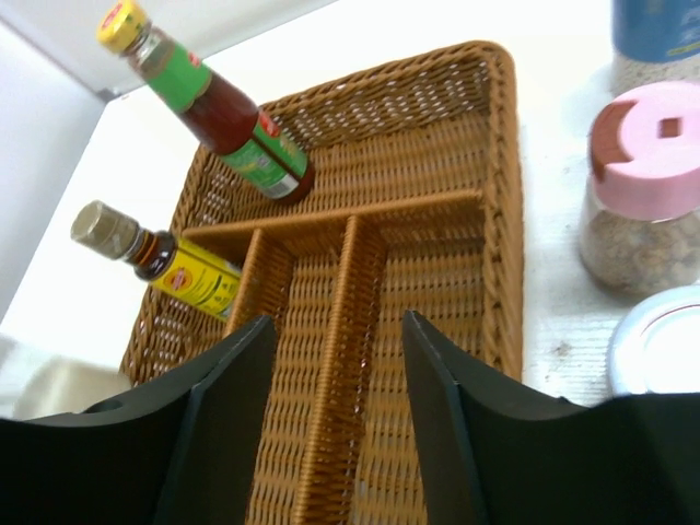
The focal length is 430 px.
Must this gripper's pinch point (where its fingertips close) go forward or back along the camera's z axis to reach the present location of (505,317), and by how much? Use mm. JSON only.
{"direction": "forward", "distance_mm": 57}

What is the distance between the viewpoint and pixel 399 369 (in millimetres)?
280

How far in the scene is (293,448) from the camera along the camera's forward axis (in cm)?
29.5

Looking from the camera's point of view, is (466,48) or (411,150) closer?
(466,48)

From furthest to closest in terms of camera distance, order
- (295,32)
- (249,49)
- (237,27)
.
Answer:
1. (237,27)
2. (249,49)
3. (295,32)

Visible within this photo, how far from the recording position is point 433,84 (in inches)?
12.74

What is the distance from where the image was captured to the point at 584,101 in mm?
306

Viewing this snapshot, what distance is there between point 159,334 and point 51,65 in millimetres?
677

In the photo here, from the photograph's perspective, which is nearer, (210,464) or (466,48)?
(210,464)

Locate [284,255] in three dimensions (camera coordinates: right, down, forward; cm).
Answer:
(-5.5, -0.9, 35.1)

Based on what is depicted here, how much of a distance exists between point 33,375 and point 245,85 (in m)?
0.426

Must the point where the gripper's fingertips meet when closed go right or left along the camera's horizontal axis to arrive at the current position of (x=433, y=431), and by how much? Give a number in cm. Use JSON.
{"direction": "right", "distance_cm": 2.2}

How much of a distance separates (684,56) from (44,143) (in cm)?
87.3

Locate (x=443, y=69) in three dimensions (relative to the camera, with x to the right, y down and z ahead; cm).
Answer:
(6.6, -14.3, 31.0)

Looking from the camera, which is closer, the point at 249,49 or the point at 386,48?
the point at 386,48

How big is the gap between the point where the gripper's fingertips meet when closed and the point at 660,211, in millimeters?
138

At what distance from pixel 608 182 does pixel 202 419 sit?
17.2cm

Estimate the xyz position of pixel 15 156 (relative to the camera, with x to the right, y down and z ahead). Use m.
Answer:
(-0.549, -0.178, 0.694)

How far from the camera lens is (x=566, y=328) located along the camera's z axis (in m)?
0.250

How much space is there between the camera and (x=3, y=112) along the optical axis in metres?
0.682

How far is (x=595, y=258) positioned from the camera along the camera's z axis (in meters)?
0.233

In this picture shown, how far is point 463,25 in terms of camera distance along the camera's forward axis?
0.399 meters

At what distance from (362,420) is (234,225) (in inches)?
6.93

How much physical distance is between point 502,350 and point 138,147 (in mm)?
610

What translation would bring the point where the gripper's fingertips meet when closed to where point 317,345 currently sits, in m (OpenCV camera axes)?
(-0.020, 0.039, 0.171)

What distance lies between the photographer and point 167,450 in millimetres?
63

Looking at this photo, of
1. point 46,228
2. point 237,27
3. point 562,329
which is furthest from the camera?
point 46,228
